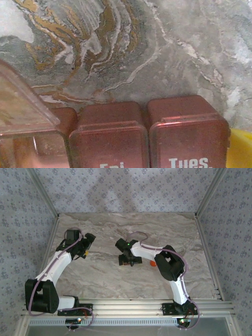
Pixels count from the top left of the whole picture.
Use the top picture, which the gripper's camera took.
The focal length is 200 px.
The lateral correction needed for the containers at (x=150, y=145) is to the right.
